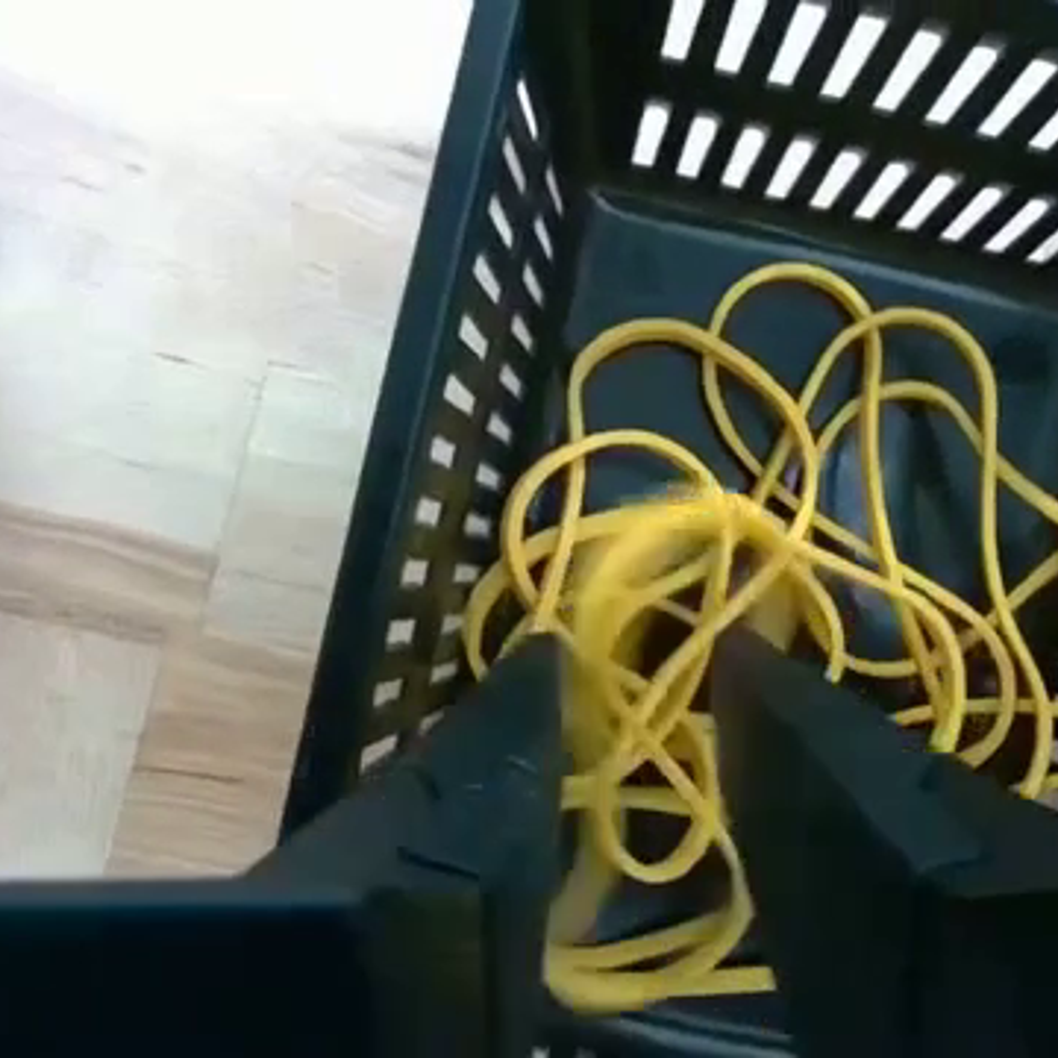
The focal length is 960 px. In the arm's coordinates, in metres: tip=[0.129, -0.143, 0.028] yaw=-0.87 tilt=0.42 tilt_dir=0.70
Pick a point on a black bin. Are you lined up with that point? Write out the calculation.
Black bin: pixel (512, 265)
Spot straight below the gripper: (641, 666)
Offset right in the picture ≈ -0.018 m
Offset up in the picture ≈ 0.052 m
Picture right, in the arm's axes = (cos(yaw), sin(yaw)) = (cos(-0.87), sin(-0.87)) = (0.645, -0.764)
Picture up, in the arm's axes = (-sin(yaw), cos(yaw)) = (0.764, 0.645)
Move = offset right · picture right + offset up · picture up = -0.018 · (0.645, -0.764) + 0.052 · (0.764, 0.645) = (0.028, 0.047) m
Target = tip + move = (0.129, -0.143) + (0.028, 0.047) = (0.157, -0.096) m
Distance to move = √(0.028² + 0.047²) = 0.055 m
Lined up (within 0.02 m)? 0.055 ≥ 0.02, so no
